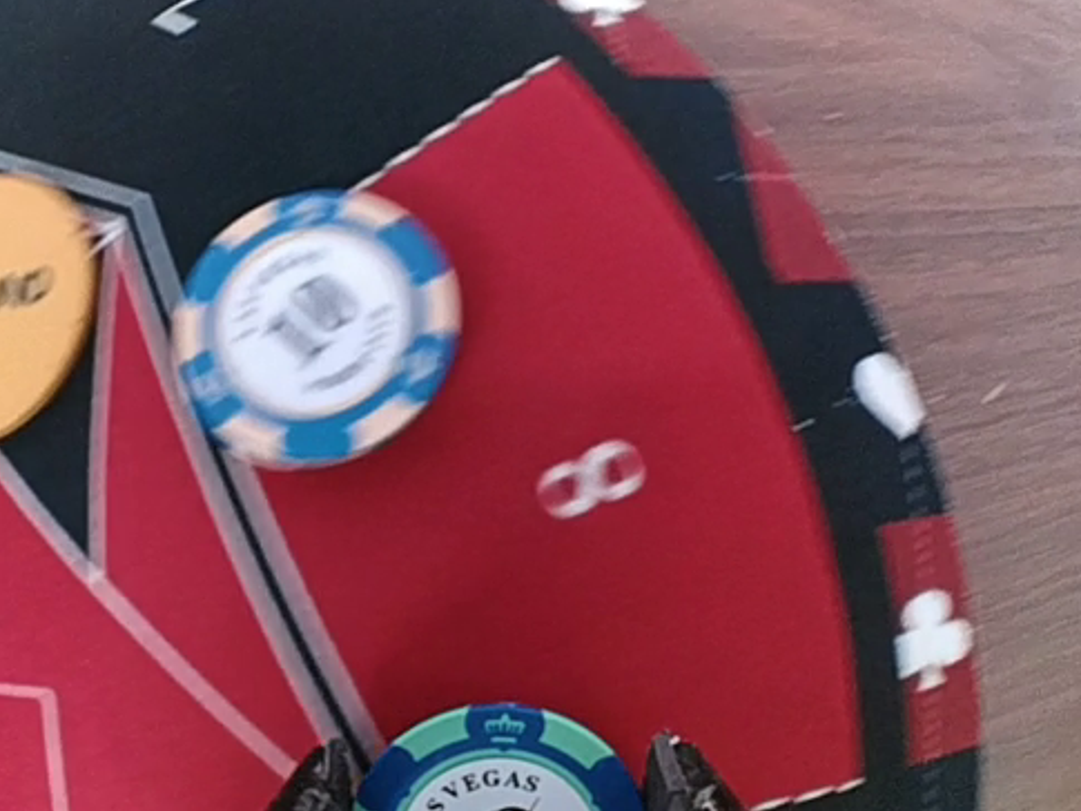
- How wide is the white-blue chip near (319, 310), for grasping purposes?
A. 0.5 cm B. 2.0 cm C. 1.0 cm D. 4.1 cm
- D
